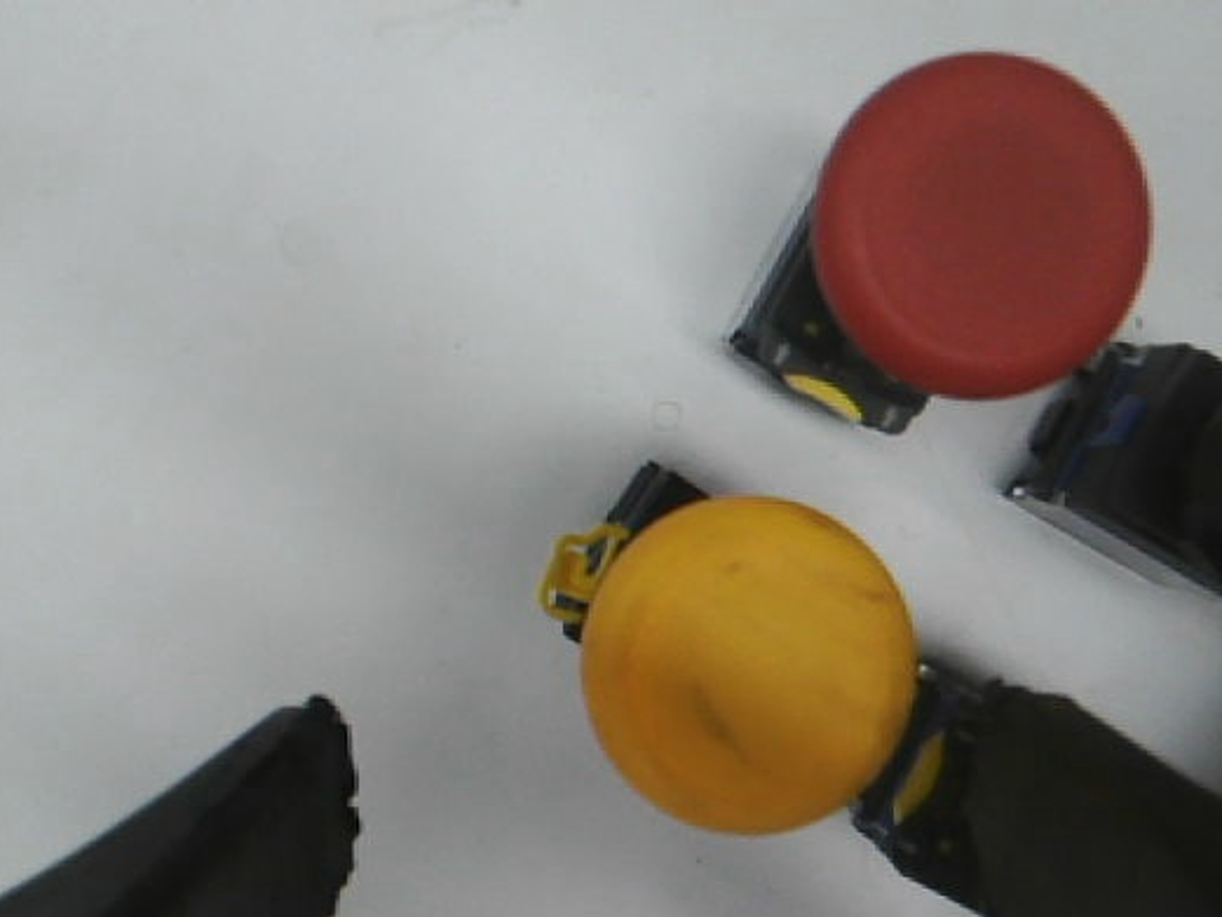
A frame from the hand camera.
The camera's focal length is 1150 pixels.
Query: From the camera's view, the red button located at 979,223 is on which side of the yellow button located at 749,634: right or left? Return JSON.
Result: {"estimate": "right"}
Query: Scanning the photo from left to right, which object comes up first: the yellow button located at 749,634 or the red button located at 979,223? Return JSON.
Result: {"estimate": "the yellow button"}
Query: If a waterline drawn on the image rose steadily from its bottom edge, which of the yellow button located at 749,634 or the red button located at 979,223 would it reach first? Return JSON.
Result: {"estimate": "the yellow button"}
